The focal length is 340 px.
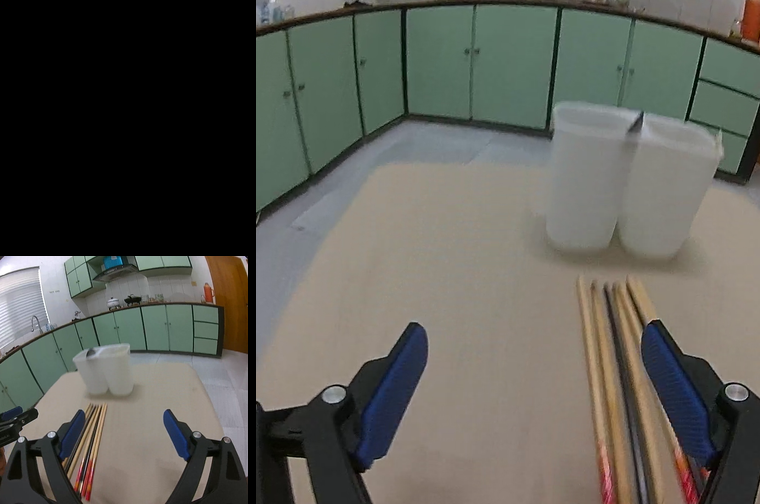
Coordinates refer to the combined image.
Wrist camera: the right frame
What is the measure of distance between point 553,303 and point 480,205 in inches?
5.95

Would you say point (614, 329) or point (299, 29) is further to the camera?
point (299, 29)

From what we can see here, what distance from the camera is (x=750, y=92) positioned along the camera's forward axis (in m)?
1.220

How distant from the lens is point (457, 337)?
0.239m

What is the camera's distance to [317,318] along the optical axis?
0.789 feet

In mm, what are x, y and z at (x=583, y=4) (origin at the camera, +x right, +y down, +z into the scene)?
(348, -1205, 1288)

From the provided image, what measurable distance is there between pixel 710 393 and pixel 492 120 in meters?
1.955

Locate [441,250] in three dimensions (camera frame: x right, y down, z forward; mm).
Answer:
(-61, -1, 310)

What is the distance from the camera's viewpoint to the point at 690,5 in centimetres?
141.9

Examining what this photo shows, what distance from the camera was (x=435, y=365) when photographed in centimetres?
22.0

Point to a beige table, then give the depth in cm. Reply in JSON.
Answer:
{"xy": [452, 301], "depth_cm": 26.5}

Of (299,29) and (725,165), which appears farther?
(725,165)

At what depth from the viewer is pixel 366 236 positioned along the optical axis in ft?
1.049

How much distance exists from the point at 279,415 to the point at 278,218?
144.9 centimetres

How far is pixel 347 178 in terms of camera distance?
1.426 m

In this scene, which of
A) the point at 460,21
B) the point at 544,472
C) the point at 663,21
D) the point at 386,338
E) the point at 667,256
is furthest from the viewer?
the point at 460,21

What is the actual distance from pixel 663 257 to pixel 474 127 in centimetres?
181.3

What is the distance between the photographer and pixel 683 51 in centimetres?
124.5
